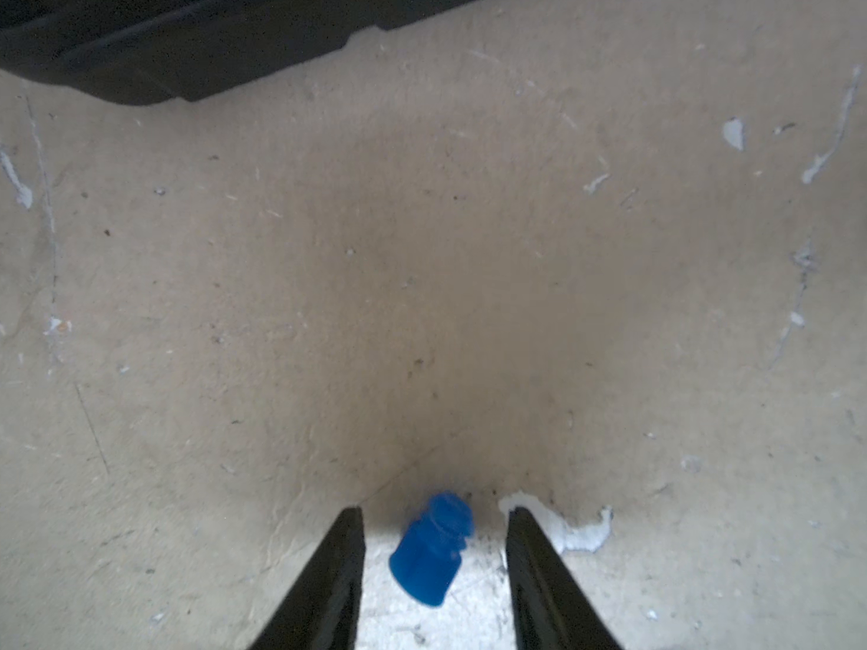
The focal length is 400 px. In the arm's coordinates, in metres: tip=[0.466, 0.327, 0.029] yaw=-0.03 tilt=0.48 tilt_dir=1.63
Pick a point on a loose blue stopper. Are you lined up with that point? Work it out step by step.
Loose blue stopper: at (422, 560)
Where the gripper would land: (435, 527)
Gap right in the picture ≈ -0.003 m
Gap up in the picture ≈ -0.007 m
Picture right, in the arm's axes = (cos(yaw), sin(yaw)) = (cos(-0.03), sin(-0.03)) = (1.000, -0.030)
Picture up, in the arm's axes = (-sin(yaw), cos(yaw)) = (0.030, 1.000)
Move = gap right · picture right + gap up · picture up = -0.003 · (1.000, -0.030) + (-0.007) · (0.030, 1.000) = (-0.003, -0.007) m
New position = tip + move = (0.466, 0.327) + (-0.003, -0.007) = (0.463, 0.320) m
Length of the move = √((-0.003)² + (-0.007)²) = 0.008 m
Lined up (within 0.02 m)? 0.008 < 0.02, so yes
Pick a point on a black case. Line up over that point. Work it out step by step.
Black case: at (176, 28)
Where the gripper would land: (435, 527)
Gap right in the picture ≈ -0.048 m
Gap up in the picture ≈ 0.100 m
Picture right, in the arm's axes = (cos(yaw), sin(yaw)) = (cos(-0.03), sin(-0.03)) = (1.000, -0.030)
Picture up, in the arm's axes = (-sin(yaw), cos(yaw)) = (0.030, 1.000)
Move = gap right · picture right + gap up · picture up = -0.048 · (1.000, -0.030) + 0.100 · (0.030, 1.000) = (-0.045, 0.101) m
New position = tip + move = (0.466, 0.327) + (-0.045, 0.101) = (0.421, 0.428) m
Length of the move = √((-0.045)² + 0.101²) = 0.111 m
Lined up before moving (within 0.02 m)? 0.111 ≥ 0.02, so no
